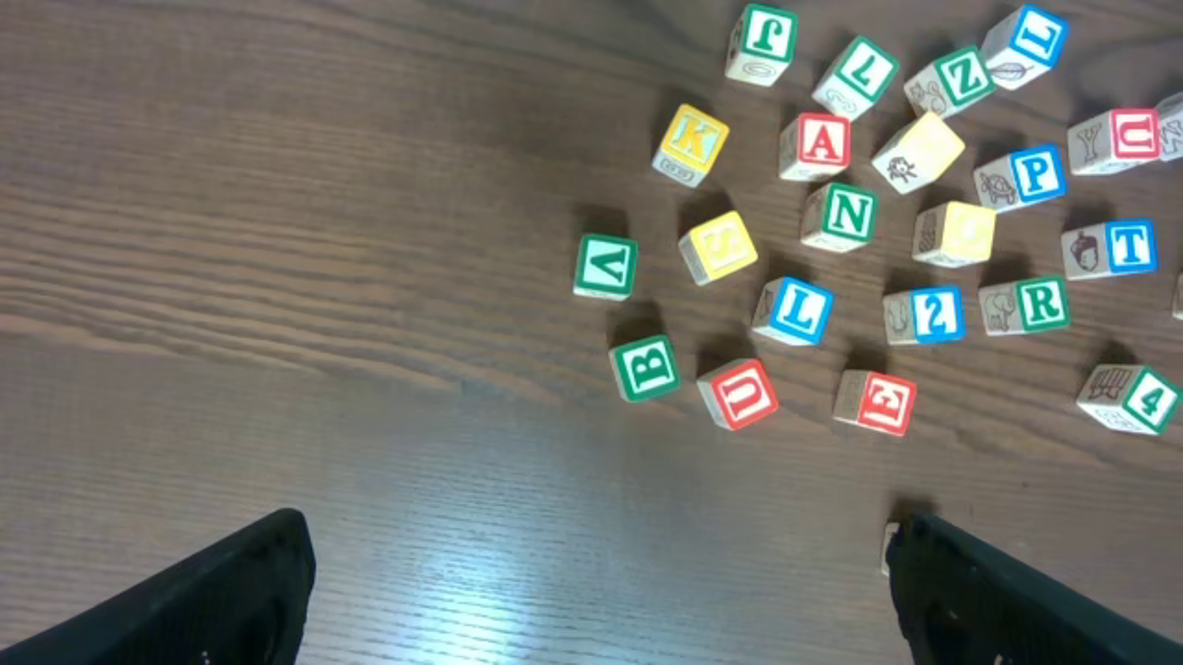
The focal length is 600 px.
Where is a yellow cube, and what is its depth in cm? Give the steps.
Pixel: (716, 246)
Endpoints: (686, 263), (748, 234)
Apparent size = sqrt((748 - 686)^2 + (263 - 234)^2) = 68 px
Actual size ≈ 3.7 cm
Distance = focal length * actual size / apparent size = 600 * 3.7 / 68 = 32.6 cm
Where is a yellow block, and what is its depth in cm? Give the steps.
Pixel: (967, 241)
Endpoints: (964, 260), (972, 205)
Apparent size = sqrt((972 - 964)^2 + (260 - 205)^2) = 56 px
Actual size ≈ 3.2 cm
Distance = focal length * actual size / apparent size = 600 * 3.2 / 56 = 34.3 cm
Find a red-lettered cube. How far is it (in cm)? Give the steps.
Pixel: (736, 390)
Endpoints: (708, 409), (768, 380)
Apparent size = sqrt((768 - 708)^2 + (409 - 380)^2) = 67 px
Actual size ≈ 3.6 cm
Distance = focal length * actual size / apparent size = 600 * 3.6 / 67 = 32.2 cm
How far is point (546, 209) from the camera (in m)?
0.350
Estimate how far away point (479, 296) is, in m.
0.345
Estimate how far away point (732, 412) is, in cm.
32.3
